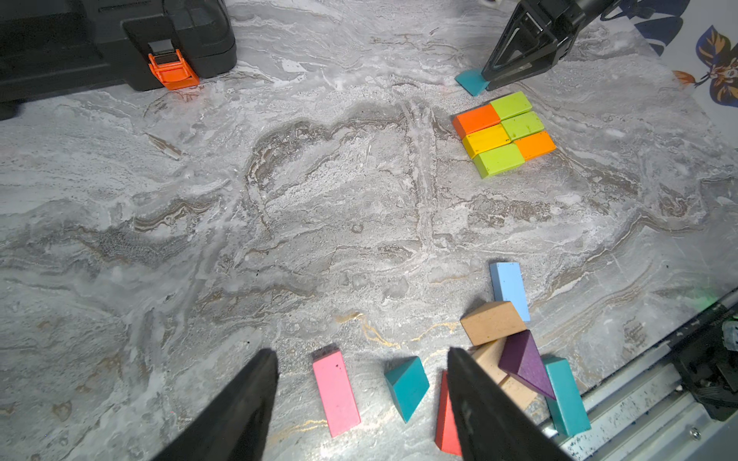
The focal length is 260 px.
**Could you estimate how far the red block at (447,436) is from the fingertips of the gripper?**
8.6 inches

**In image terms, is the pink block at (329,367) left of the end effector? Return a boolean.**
true

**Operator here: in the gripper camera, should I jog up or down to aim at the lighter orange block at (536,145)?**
up

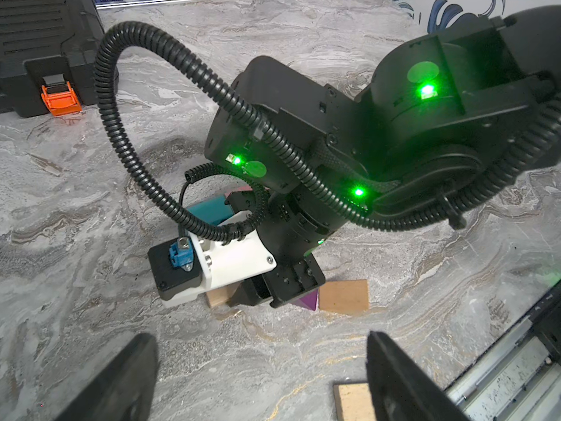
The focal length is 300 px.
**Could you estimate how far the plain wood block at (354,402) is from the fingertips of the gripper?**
10.5 inches

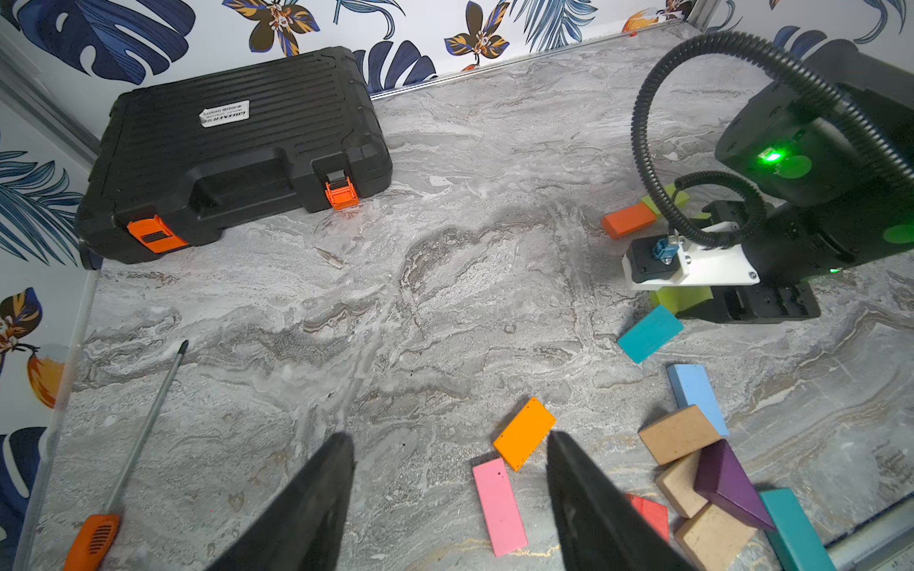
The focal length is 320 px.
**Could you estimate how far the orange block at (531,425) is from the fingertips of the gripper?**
9.2 inches

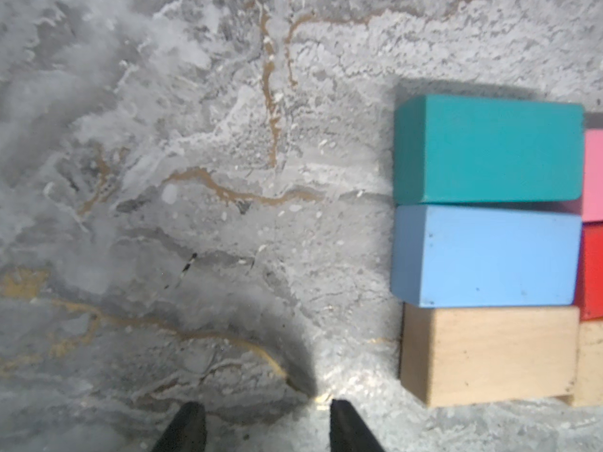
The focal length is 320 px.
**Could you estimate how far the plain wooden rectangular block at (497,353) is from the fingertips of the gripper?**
2.9 inches

